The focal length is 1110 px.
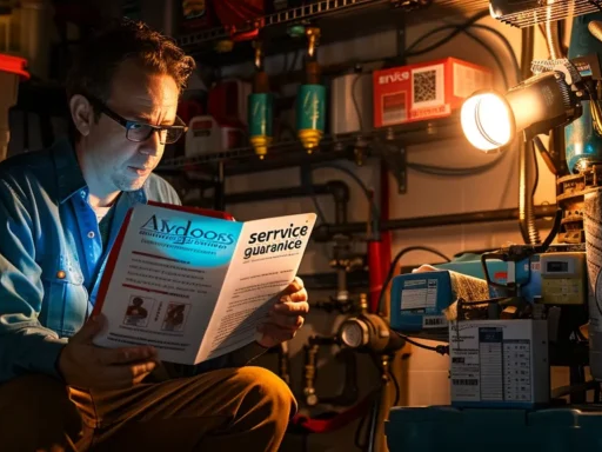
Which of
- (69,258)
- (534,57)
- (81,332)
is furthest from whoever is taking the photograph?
(534,57)

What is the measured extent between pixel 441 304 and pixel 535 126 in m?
0.43

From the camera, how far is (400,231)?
10.4ft

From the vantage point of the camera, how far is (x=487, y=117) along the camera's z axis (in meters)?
2.48

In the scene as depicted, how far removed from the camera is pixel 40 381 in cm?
184

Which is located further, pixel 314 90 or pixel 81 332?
pixel 314 90

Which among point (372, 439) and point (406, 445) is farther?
point (372, 439)

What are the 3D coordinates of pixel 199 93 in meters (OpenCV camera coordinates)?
(-0.32, -0.42, 3.55)

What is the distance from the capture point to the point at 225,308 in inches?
71.3

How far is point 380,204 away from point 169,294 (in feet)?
5.07

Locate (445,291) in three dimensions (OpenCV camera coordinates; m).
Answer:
(0.30, 0.14, 2.31)

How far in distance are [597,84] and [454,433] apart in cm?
80

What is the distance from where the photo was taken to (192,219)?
1.74m

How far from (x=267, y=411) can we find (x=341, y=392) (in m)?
1.12

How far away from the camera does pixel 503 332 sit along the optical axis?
203 centimetres

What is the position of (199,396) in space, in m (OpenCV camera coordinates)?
(-0.19, 0.32, 2.08)

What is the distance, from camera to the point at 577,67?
2.37 meters

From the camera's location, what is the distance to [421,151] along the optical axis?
3.13m

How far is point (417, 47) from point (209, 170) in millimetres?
815

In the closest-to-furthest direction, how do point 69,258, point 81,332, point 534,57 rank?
point 81,332
point 69,258
point 534,57

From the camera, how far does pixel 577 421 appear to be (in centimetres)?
190

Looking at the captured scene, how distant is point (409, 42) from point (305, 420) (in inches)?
43.6
